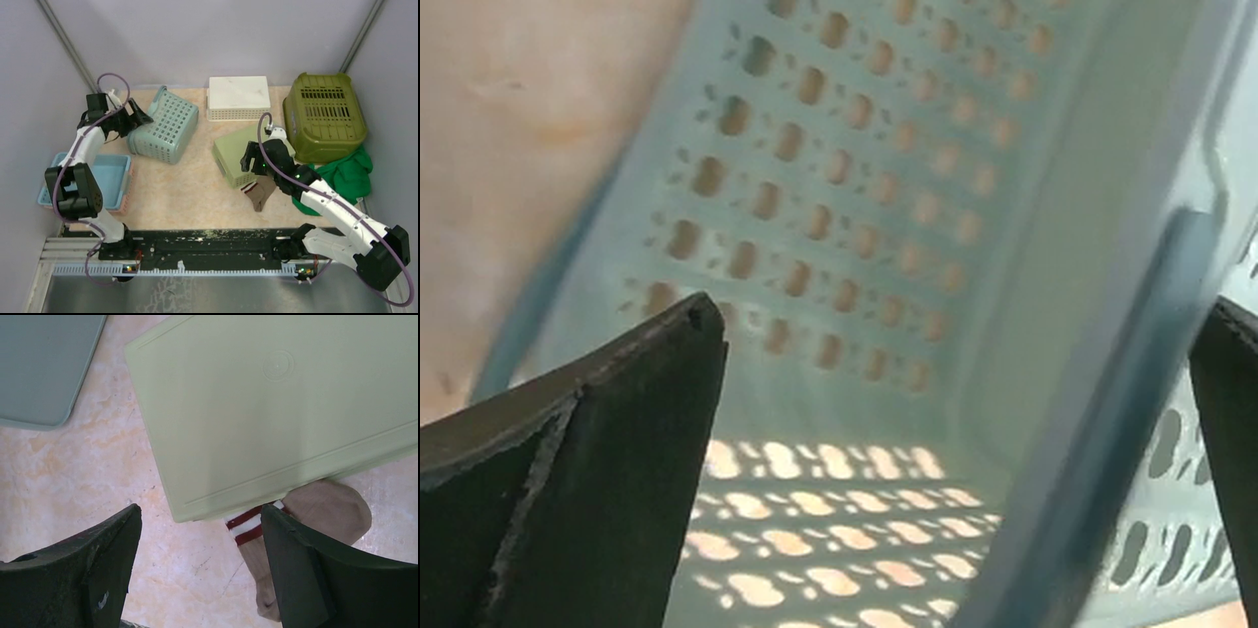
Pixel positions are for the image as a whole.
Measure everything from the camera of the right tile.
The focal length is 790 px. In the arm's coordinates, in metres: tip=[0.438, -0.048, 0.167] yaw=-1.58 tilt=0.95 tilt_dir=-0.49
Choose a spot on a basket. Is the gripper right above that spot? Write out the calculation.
Basket: at (964, 132)
Going straight down, the gripper lands at: (956, 316)
Gap right in the image ≈ 0.100 m
Gap up in the image ≈ 0.042 m
Image right, in the arm's axes = (cos(yaw), sin(yaw)) = (cos(-1.58), sin(-1.58)) = (-0.009, -1.000)
Image up, in the arm's axes = (-sin(yaw), cos(yaw)) = (1.000, -0.009)
Move = gap right × image right + gap up × image up = 0.100 × (-0.009, -1.000) + 0.042 × (1.000, -0.009) = (0.041, -0.100) m
Target = tip + move = (0.438, -0.048) + (0.041, -0.100) = (0.479, -0.148) m
Length of the move = √(0.041² + (-0.100)²) = 0.108 m
Lined up (within 0.02 m)? 0.108 ≥ 0.02, so no
